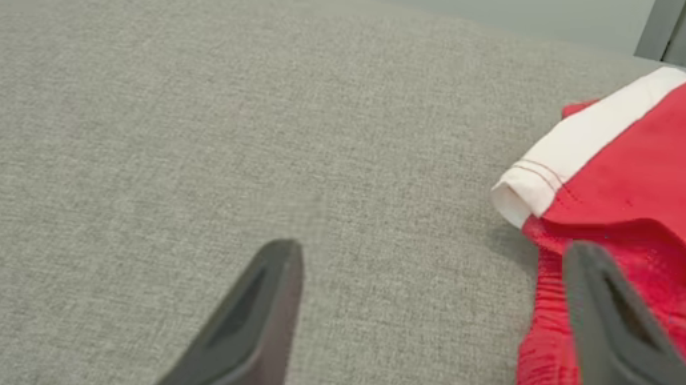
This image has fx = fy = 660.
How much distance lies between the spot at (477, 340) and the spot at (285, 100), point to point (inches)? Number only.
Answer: 6.0
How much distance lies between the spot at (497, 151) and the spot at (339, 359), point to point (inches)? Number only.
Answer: 5.3
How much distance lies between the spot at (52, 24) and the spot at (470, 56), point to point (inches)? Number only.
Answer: 8.7
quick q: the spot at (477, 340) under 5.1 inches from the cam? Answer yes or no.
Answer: no
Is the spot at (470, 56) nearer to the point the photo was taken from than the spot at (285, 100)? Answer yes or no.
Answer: no
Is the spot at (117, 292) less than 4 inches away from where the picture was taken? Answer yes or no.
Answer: no
